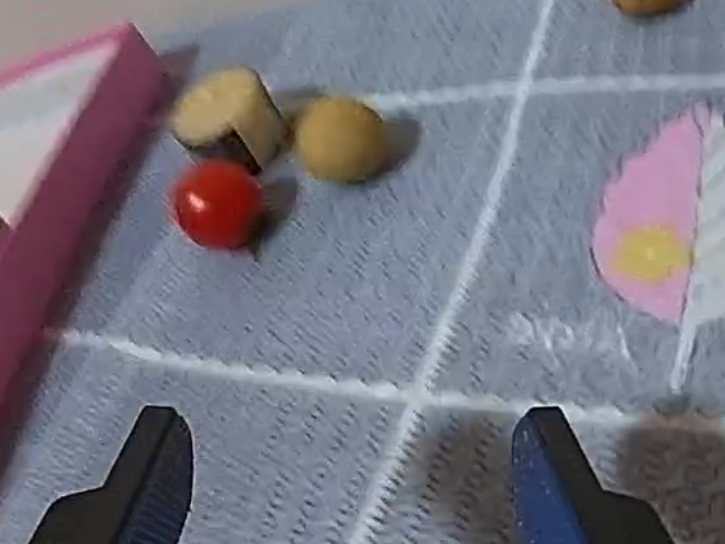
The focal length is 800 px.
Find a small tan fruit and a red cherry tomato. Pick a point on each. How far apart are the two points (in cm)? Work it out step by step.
Small tan fruit: at (341, 139), depth ≈ 22.5 cm
Red cherry tomato: at (218, 203), depth ≈ 23.0 cm
Difference across the image ≈ 4.0 cm
Depth difference = 23.0 − 22.5 = 0.5 cm
Distance = √(difference across the image² + depth difference²) = √(4.0² + 0.5²) = 4.0 cm
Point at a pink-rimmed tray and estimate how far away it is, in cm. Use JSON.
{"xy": [59, 168], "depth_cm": 27.6}
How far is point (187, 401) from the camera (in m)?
0.205
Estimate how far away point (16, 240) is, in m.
0.251
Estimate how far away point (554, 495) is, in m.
0.095
